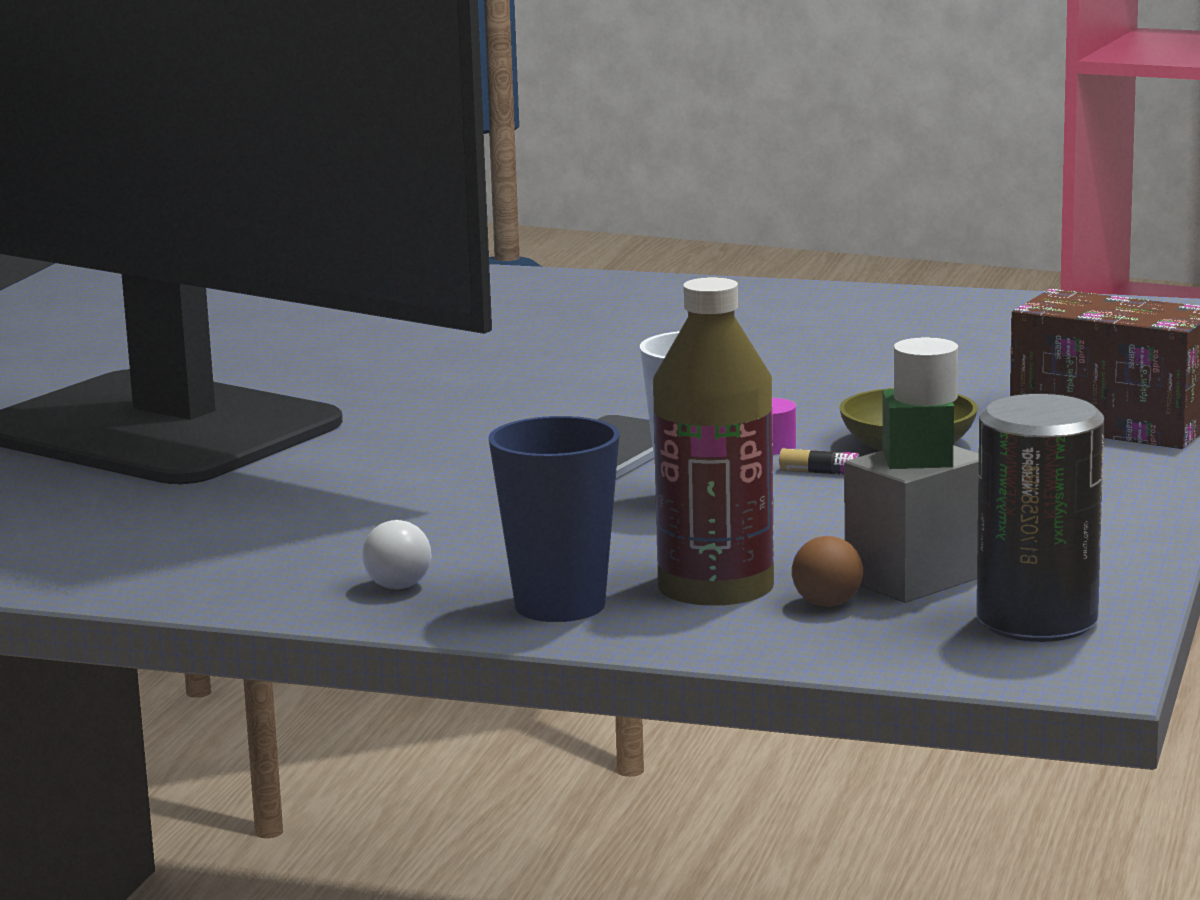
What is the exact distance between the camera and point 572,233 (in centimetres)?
508.7

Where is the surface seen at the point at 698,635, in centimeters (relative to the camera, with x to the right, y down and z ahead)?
(5.4, 10.2, 147.8)

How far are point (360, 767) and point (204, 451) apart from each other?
1086 mm

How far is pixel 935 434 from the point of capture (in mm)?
1507

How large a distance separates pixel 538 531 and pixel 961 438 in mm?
422

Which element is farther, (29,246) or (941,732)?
(29,246)

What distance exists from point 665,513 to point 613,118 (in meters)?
3.550

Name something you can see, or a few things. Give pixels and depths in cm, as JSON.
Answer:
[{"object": "can", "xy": [1039, 516], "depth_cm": 142.9}]

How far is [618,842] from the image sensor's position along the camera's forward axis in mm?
2636

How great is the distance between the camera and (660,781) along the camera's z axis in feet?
9.077

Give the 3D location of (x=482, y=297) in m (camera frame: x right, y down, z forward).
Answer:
(-0.072, -0.094, 1.662)

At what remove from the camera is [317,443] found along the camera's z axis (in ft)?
6.002

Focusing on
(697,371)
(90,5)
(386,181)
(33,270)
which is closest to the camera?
(697,371)

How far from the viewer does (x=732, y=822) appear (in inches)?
105.16

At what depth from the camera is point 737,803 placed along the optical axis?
8.897ft

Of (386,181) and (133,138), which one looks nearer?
(386,181)

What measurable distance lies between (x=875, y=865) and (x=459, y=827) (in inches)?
16.38

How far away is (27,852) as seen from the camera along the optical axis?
2.364 meters
